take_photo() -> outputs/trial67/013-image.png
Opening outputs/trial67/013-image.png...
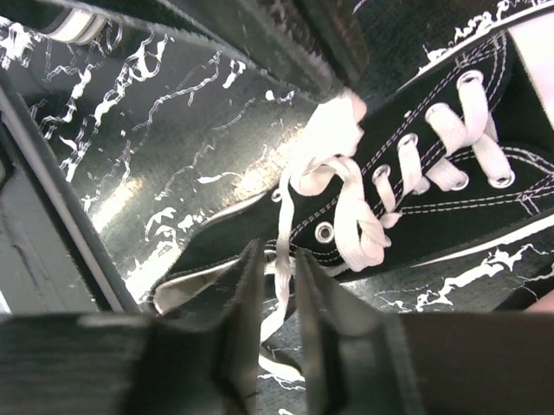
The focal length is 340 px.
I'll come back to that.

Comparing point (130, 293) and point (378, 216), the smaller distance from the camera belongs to point (378, 216).
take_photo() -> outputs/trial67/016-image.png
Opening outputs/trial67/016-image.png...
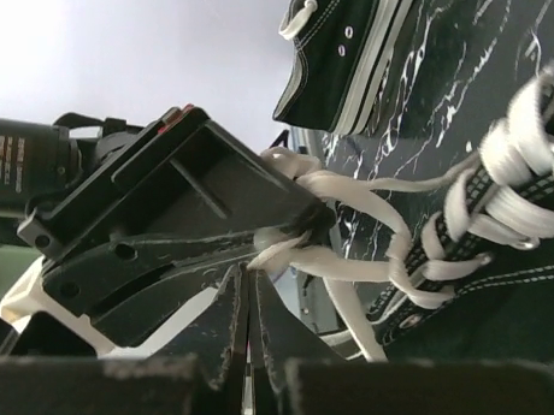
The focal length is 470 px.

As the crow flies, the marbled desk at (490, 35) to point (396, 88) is 0.118 meters.
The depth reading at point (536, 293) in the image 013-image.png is 0.169 meters.
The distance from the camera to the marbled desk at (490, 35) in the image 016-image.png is 0.240 meters.
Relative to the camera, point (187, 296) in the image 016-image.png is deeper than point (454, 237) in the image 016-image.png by 0.045 meters.
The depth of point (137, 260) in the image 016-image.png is 0.181 meters.
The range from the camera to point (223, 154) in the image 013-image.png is 0.236 meters.
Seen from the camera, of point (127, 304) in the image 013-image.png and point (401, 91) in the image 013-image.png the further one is point (127, 304) in the image 013-image.png.
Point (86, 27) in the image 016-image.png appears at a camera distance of 0.725 meters.
